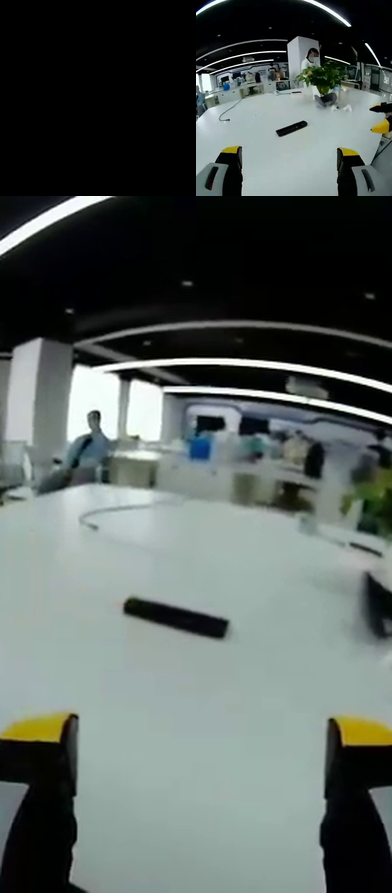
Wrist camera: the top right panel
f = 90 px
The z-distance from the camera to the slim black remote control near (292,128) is 35.7 centimeters.
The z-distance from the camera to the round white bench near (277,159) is 21.5 centimeters.
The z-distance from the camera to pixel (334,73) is 58.5 centimeters.
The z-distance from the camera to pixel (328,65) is 62.3 centimeters.
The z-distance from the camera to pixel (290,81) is 340.1 centimeters.
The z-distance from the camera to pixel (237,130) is 35.1 centimeters.
